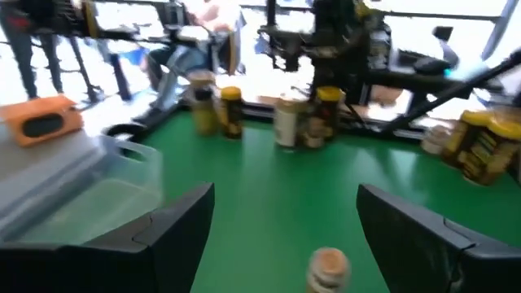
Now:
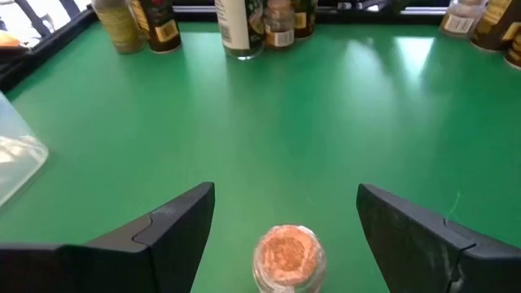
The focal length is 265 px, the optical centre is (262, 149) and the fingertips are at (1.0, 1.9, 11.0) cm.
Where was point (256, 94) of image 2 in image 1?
[292, 175]
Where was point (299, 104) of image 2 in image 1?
[325, 186]
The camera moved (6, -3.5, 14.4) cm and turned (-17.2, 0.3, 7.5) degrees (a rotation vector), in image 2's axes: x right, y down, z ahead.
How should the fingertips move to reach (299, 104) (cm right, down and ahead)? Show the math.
In image 1: (325, 186)
Lens distortion: small
Without the rotation = (325, 186) rotated by (17.2, -0.3, -7.5) degrees = (323, 97)
Disparity in x = 323 − 299 = 24 px
Pixels from centre = 323 − 262 = 61 px
Depth = (focal length × move right − pixels from centre × move ahead) / disparity = (265 × 6 − 61 × 14.4) / 24 = (1590 − 878.4) / 24 = 711.6 / 24 = 29.7 cm
Right of the camera = (x − centre x) × depth / focal length = (299 − 262) × 29.7 / 265 = 4.1 cm
Down from the camera = (y − centre y) × depth / focal length = (104 − 149) × 29.7 / 265 = -5.0 cm
Offset = (right, down, depth) − fingertips = (4.1, -5.0, 29.7) − (1.0, 1.9, 11.0) = (3.1, -6.9, 18.7) cm
Between the fingers? no
